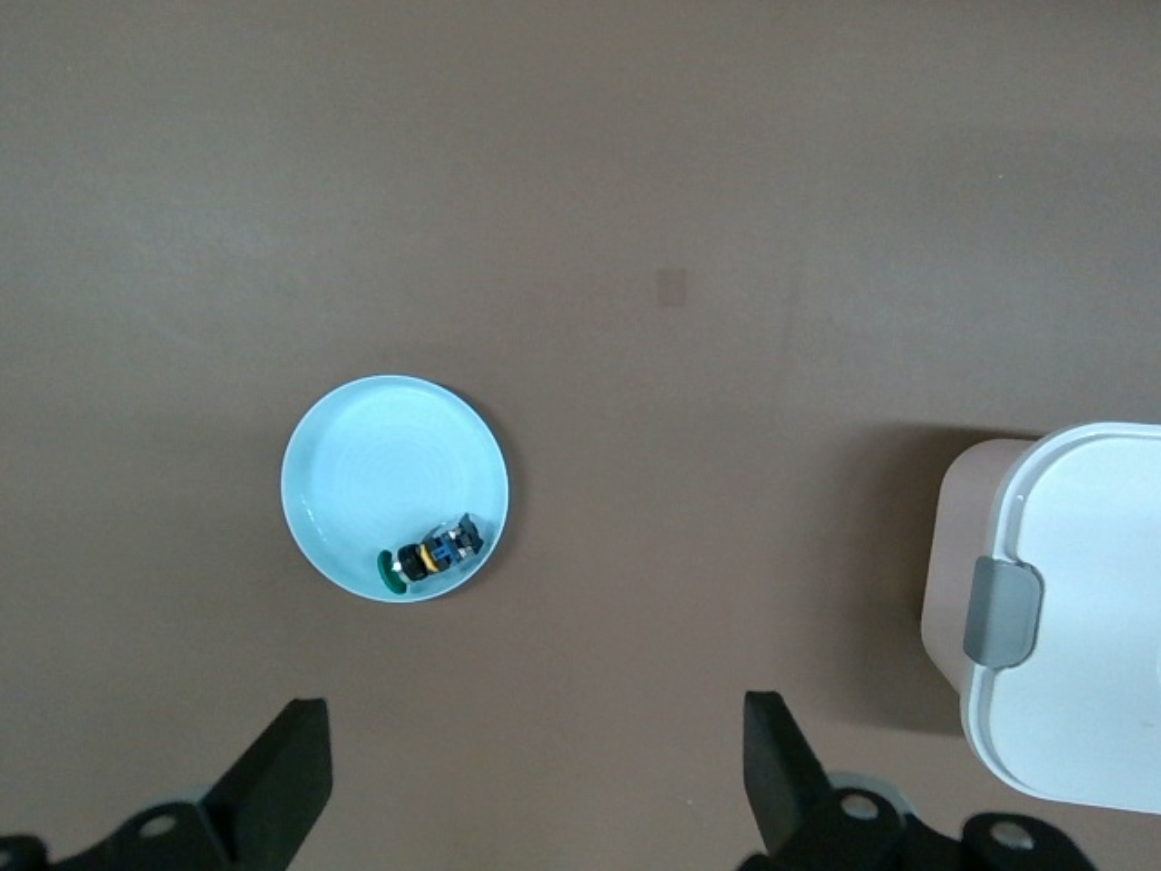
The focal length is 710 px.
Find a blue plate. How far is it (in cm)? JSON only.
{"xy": [389, 458], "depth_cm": 57.6}
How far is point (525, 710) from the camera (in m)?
0.599
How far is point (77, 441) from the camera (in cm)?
58.9
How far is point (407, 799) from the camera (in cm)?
61.4
